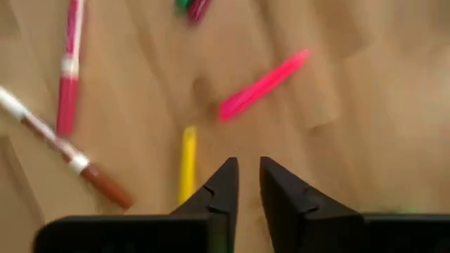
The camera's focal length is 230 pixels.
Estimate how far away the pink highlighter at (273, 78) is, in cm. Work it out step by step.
Physical span ≈ 9.2 cm
Edge pixels: (219, 115), (309, 55)
Span in the image = sqrt((309 - 219)^2 + (115 - 55)^2) = 108 px
Depth = focal length * physical span / span in the image = 230 * 9.2 / 108 = 19.6 cm
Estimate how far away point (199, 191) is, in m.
0.07
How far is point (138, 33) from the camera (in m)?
0.18
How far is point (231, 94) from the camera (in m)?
0.19
